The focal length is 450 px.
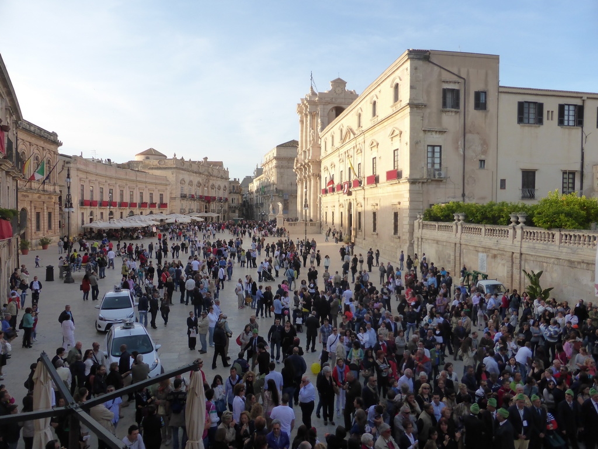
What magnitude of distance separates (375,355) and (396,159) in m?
22.5

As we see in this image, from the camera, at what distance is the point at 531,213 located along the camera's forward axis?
1839 cm

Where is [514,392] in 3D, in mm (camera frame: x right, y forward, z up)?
(3621, 7520, -2818)

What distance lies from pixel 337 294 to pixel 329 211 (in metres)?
37.2

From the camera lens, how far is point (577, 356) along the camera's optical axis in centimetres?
883

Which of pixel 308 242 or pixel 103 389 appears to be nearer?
pixel 103 389

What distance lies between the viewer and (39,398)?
6504 millimetres

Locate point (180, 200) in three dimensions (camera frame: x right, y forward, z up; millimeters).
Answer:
(-20387, 77250, 4077)

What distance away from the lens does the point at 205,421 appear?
21.9 ft

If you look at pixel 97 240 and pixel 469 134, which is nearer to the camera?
pixel 469 134

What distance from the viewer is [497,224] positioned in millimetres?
20422

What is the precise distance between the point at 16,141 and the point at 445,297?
69.9 feet

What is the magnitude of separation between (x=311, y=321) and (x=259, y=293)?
15.3ft

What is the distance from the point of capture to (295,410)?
352 inches

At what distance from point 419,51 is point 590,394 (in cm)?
2359

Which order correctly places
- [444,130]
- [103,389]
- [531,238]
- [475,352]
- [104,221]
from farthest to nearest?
[104,221], [444,130], [531,238], [475,352], [103,389]

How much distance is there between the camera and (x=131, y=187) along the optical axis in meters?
58.0

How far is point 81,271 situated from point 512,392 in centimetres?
2334

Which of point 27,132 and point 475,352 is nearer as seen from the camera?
point 475,352

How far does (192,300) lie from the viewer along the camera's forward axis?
637 inches

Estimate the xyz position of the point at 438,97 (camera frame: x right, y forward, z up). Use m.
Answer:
(8.50, 27.23, 7.68)

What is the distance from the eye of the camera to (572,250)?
579 inches

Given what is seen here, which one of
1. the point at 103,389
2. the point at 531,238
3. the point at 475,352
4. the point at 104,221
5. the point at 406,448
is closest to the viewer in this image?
the point at 406,448
